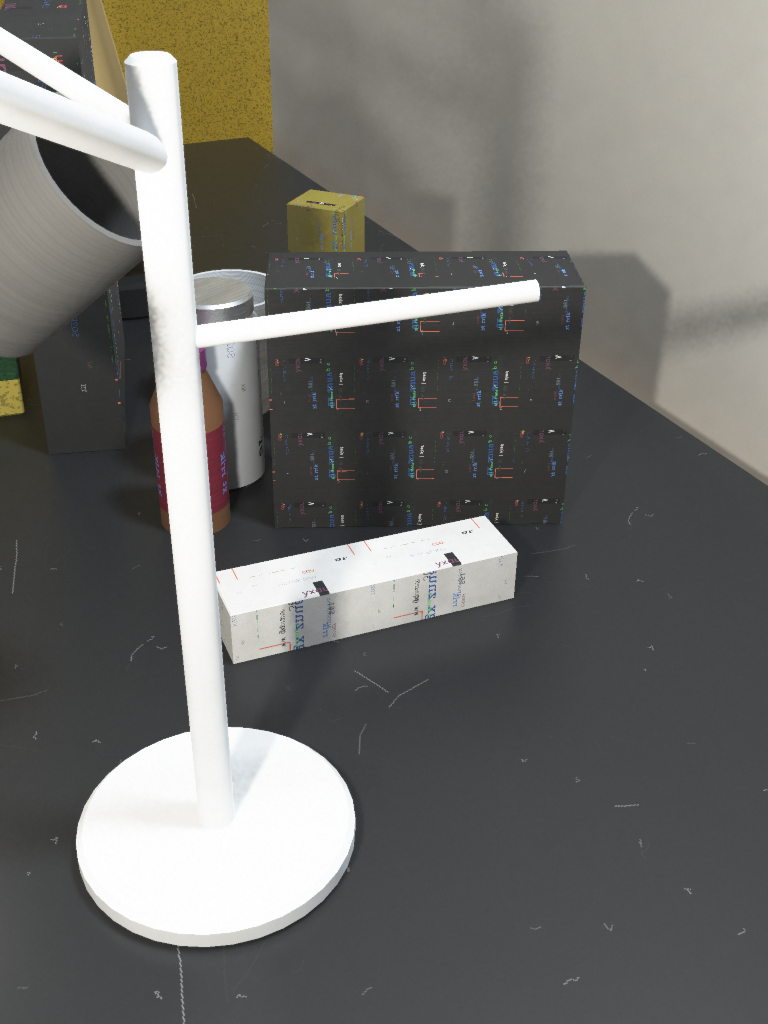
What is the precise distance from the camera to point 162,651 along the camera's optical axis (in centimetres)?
69.2

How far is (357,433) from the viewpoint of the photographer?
0.77 m

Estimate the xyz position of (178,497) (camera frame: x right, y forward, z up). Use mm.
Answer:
(-80, 463, 6)

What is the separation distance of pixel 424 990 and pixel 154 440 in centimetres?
40.3

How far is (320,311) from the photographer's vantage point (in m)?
0.44

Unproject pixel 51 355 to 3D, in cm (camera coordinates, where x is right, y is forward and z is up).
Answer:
(-23.7, 85.0, 11.2)

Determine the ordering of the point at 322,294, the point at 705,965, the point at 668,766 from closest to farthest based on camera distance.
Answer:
the point at 705,965 → the point at 668,766 → the point at 322,294

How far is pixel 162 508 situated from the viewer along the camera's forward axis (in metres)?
0.80

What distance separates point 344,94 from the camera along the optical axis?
57.68 inches

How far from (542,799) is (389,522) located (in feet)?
0.87

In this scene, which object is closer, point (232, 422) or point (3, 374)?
point (232, 422)

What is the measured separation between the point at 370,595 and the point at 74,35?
1.308 ft

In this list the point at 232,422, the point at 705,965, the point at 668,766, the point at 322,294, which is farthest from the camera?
the point at 232,422

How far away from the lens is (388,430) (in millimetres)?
771

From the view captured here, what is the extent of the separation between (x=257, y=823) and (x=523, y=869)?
0.13 m

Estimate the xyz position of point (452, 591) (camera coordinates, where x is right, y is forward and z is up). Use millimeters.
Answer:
(41, 718, -48)

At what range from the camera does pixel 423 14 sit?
4.089 feet

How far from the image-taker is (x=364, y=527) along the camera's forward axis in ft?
2.65

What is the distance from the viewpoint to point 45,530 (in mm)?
802

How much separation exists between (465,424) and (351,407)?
7.5 cm

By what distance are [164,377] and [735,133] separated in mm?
597
